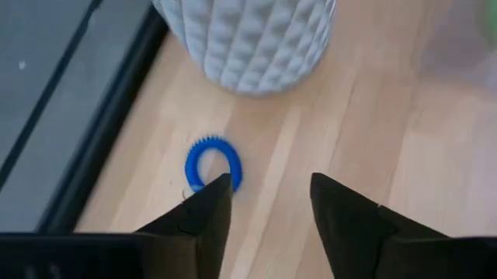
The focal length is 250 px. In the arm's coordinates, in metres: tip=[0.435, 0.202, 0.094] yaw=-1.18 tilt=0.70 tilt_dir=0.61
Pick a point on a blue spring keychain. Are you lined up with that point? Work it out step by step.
Blue spring keychain: pixel (211, 142)
Spot straight below the gripper: (286, 205)
Gap right in the image: about -0.062 m
Gap up in the image: about 0.056 m
Image right, in the arm's axes = (cos(yaw), sin(yaw)) = (cos(-1.18), sin(-1.18)) = (0.381, -0.925)
Image up, in the arm's axes = (-sin(yaw), cos(yaw)) = (0.925, 0.381)
Move = gap right * image right + gap up * image up = -0.062 * (0.381, -0.925) + 0.056 * (0.925, 0.381) = (0.028, 0.079) m
Target = tip + move = (0.435, 0.202) + (0.028, 0.079) = (0.463, 0.281) m
Length of the move = sqrt(0.028^2 + 0.079^2) = 0.084 m
Lined up (within 0.02 m)? 0.084 >= 0.02, so no
